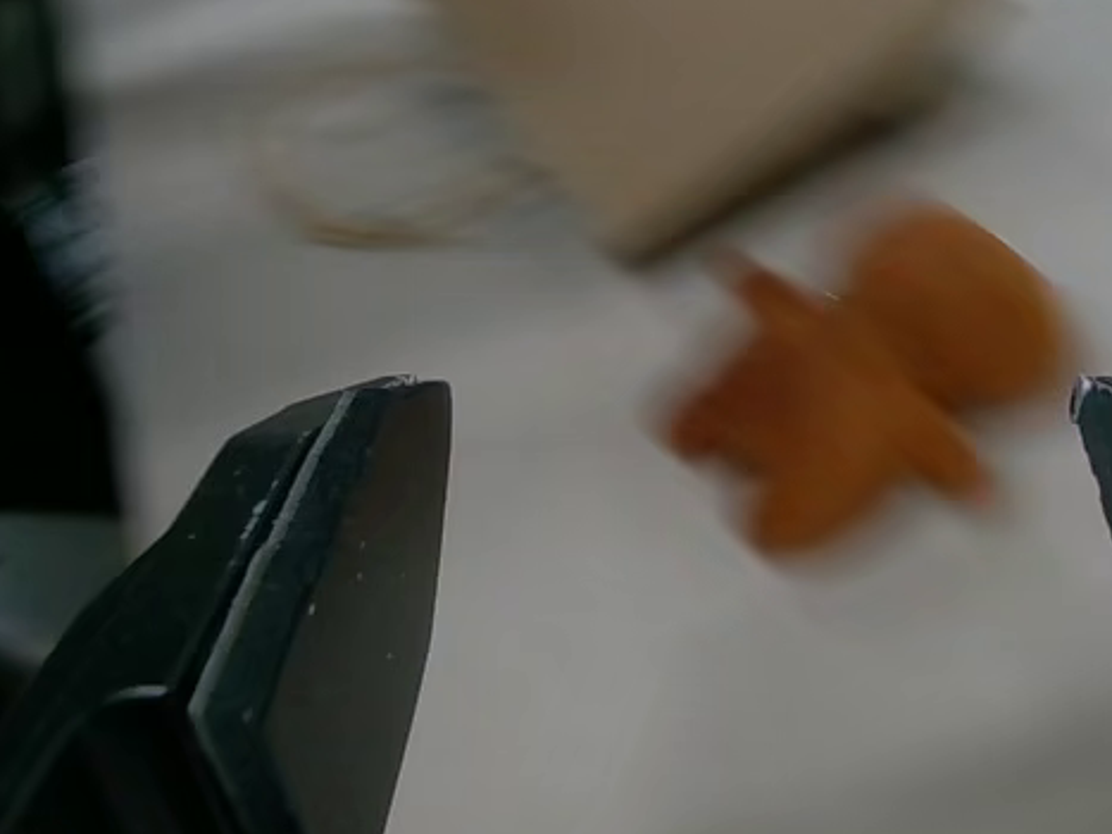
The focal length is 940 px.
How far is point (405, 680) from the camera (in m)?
0.08
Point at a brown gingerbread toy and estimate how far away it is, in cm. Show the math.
Location: (832, 406)
Endpoints: (670, 434), (1059, 313)
Apparent size = √((1059 - 670)² + (434 - 313)²) = 407 px
True size ≈ 10.2 cm
Distance from the camera = focal length · true size / apparent size = 940 · 10.2 / 407 = 23.6 cm
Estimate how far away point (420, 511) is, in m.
0.09
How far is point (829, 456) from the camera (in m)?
0.21
